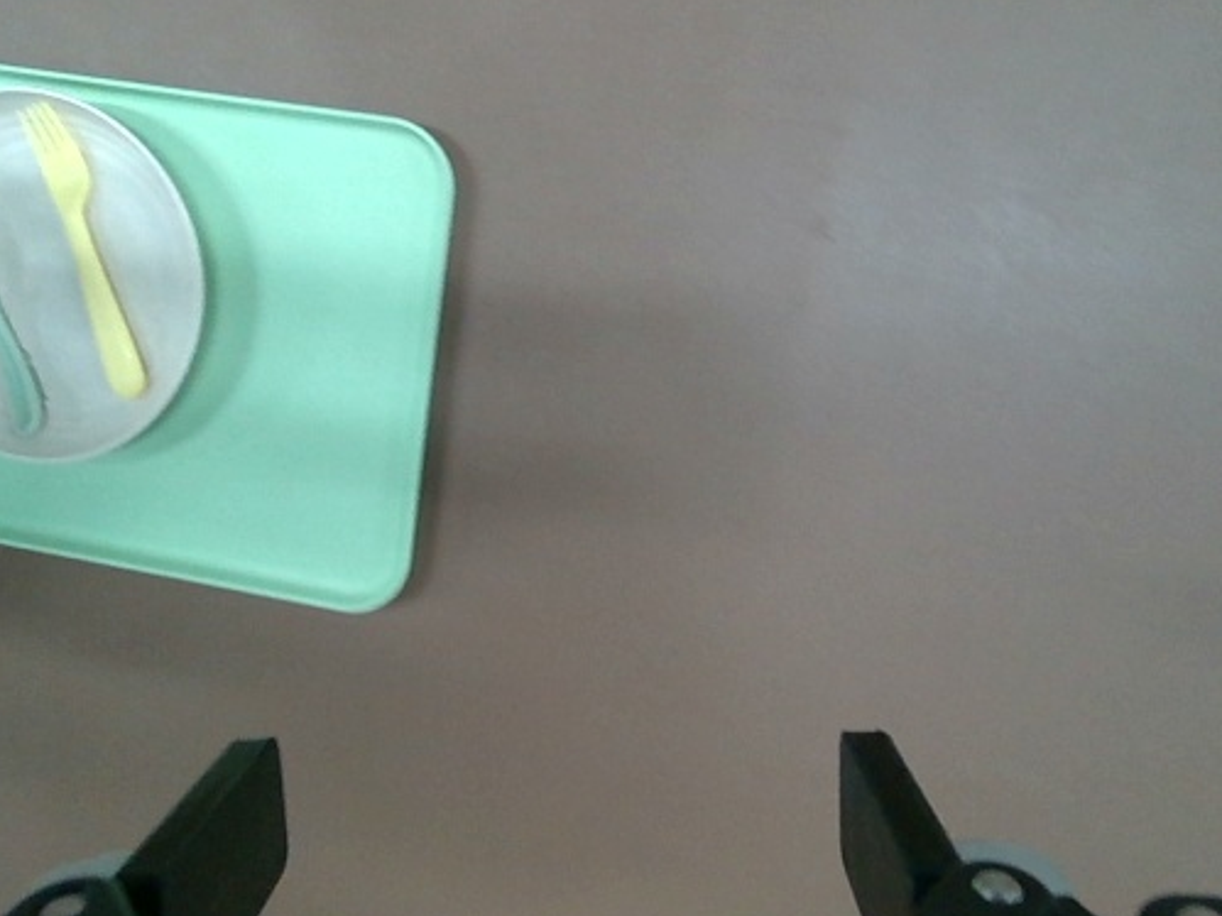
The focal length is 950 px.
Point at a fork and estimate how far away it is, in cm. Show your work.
Position in the image: (67, 175)
Endpoints: (41, 104), (139, 392)
Span in the image = √((139 - 41)² + (392 - 104)²) = 304 px
True span ≈ 15.8 cm
Depth = focal length × true span / span in the image = 950 × 15.8 / 304 = 49.4 cm
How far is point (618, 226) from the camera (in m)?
0.480
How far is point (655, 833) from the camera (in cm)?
52.1
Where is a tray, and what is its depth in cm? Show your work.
Position in the image: (273, 481)
Endpoints: (89, 560), (153, 87)
Span in the image = √((153 - 89)² + (560 - 87)²) = 477 px
True span ≈ 26.6 cm
Depth = focal length × true span / span in the image = 950 × 26.6 / 477 = 53.0 cm
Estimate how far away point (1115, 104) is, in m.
0.443
